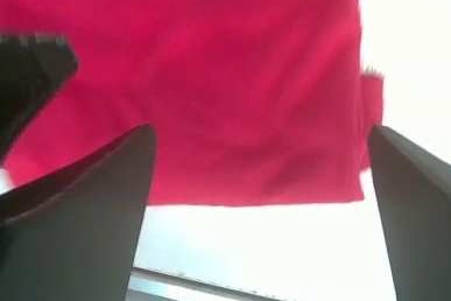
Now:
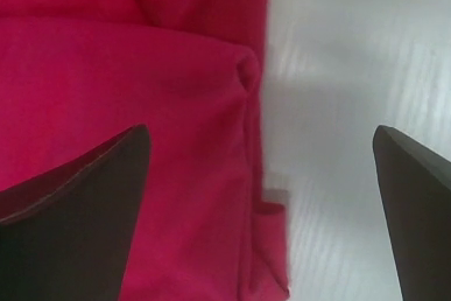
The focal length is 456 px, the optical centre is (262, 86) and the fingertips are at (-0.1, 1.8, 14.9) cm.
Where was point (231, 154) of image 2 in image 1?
[343, 15]
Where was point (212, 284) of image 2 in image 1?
[325, 136]
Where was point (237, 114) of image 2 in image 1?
out of view
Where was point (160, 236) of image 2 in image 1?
[273, 96]
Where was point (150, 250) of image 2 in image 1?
[265, 111]
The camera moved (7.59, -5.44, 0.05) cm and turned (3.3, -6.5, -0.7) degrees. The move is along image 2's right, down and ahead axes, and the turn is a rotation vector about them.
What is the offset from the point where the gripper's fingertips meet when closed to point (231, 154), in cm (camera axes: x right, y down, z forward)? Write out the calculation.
Match in image 1: (343, 15)
Lens distortion: small
Corrected for the turn = (343, 15) rotated by (-3.3, 6.5, 0.7) degrees = (398, 41)
Parallax in x = 398 - 231 = 167 px
Pixels from centre = 398 - 262 = 136 px
Depth = (focal length × move right - pixels from centre × move ahead) / parallax = (456 × 7.59 - 136 × 0.05) / 167 = (3461.04 - 6.8) / 167 = 3454.24 / 167 = 20.7 cm
Right of the camera = (x - centre x) × depth / focal length = (231 - 262) × 20.7 / 456 = -1.4 cm
Down from the camera = (y - centre y) × depth / focal length = (154 - 86) × 20.7 / 456 = 3.1 cm
Offset = (right, down, depth) - fingertips = (-1.4, 3.1, 20.7) - (-0.1, 1.8, 14.9) = (-1.3, 1.3, 5.8) cm
Between the fingers? no
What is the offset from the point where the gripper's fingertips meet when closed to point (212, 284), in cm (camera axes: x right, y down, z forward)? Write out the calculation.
Match in image 1: (325, 136)
Lens distortion: small
Corrected for the turn = (325, 136) rotated by (-3.3, 6.5, 0.7) degrees = (379, 165)
Parallax in x = 379 - 212 = 167 px
Pixels from centre = 379 - 262 = 117 px
Depth = (focal length × move right - pixels from centre × move ahead) / parallax = (456 × 7.59 - 117 × 0.05) / 167 = (3461.04 - 5.85) / 167 = 3455.19 / 167 = 20.7 cm
Right of the camera = (x - centre x) × depth / focal length = (212 - 262) × 20.7 / 456 = -2.3 cm
Down from the camera = (y - centre y) × depth / focal length = (284 - 86) × 20.7 / 456 = 9.0 cm
Offset = (right, down, depth) - fingertips = (-2.3, 9.0, 20.7) - (-0.1, 1.8, 14.9) = (-2.2, 7.2, 5.8) cm
Between the fingers? no
